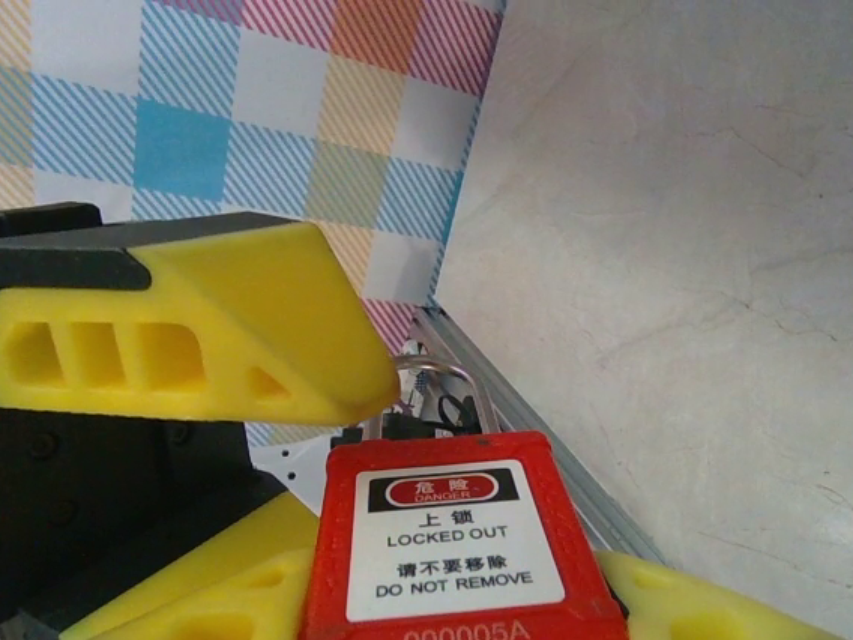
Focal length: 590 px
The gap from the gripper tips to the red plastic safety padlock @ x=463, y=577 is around 1.9 cm.
